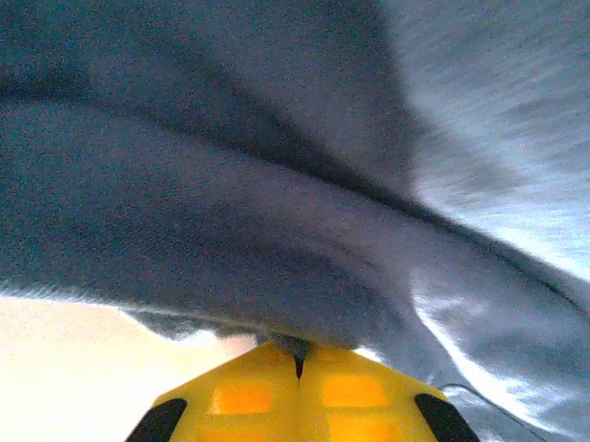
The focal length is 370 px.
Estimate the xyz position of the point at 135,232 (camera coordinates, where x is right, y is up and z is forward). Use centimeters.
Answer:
(-3.2, -0.2, 7.2)

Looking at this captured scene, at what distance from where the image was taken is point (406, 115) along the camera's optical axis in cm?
7.9

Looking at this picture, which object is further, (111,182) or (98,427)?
(98,427)

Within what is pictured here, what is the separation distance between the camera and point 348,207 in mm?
85

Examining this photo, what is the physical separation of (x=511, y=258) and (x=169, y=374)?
10.3 centimetres

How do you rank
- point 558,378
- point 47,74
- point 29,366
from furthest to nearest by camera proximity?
1. point 558,378
2. point 29,366
3. point 47,74

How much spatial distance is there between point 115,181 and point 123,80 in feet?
0.06

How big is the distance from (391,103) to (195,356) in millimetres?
85

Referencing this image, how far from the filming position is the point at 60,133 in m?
0.07

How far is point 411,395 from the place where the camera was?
0.209 feet

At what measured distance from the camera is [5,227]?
0.06 m

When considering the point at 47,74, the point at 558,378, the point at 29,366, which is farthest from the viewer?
the point at 558,378

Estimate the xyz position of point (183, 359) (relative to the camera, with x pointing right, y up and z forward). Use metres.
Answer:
(-0.032, -0.040, 0.105)

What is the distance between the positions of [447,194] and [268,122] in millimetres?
46

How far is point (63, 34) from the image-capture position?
64mm

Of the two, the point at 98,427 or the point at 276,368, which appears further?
the point at 98,427

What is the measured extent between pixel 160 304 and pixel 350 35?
0.06m

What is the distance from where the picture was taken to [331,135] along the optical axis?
0.261ft

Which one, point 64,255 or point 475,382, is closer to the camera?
point 64,255

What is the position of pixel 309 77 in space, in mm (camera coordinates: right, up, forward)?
(3, 29, 73)

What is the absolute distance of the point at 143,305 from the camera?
0.07 meters

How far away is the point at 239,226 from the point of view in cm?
7.9
